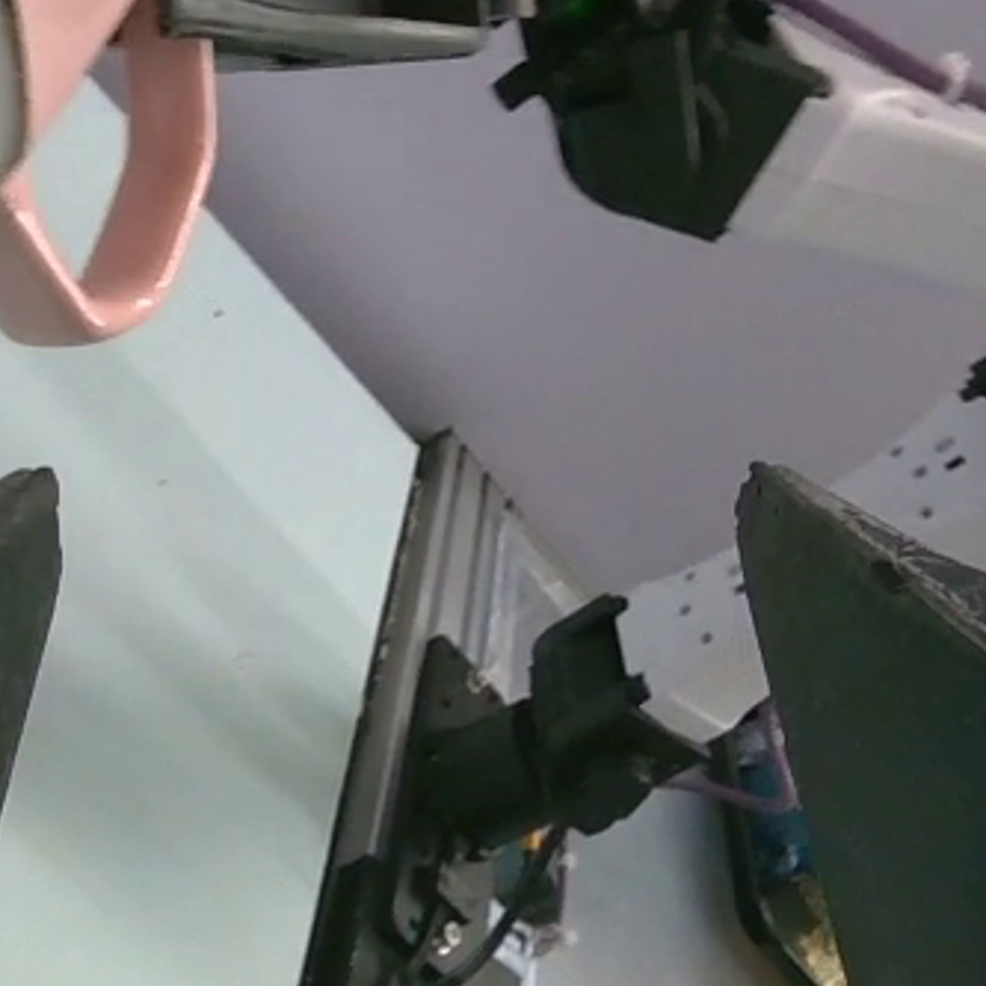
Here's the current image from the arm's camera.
### Would cropping away the right half of the photo leave the pink handle seen at column 10, row 262 in it?
1: no 2: yes
2

### If the pink handle seen at column 10, row 262 were nudged toward the picture's centre line, which way would it travel, right or left?
1: right 2: left
1

